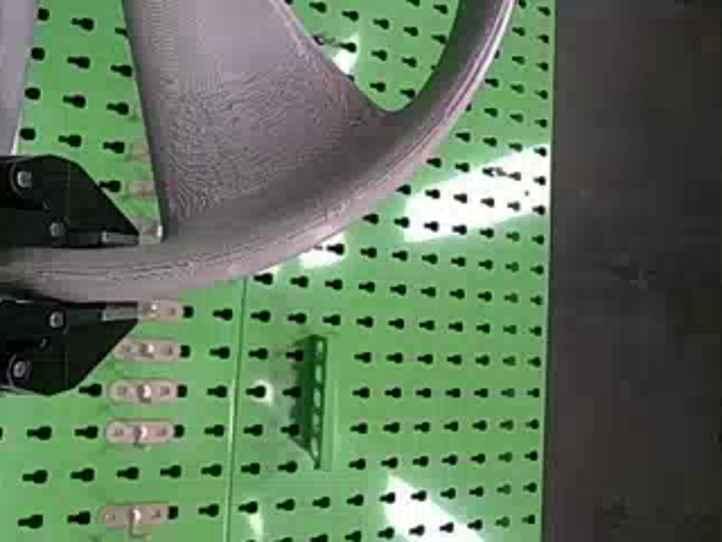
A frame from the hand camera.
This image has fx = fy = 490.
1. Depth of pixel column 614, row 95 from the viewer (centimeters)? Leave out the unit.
97.4
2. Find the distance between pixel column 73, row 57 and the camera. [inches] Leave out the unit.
22.6
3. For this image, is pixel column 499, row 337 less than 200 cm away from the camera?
Yes
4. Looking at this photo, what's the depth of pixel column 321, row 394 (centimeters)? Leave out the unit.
61.8
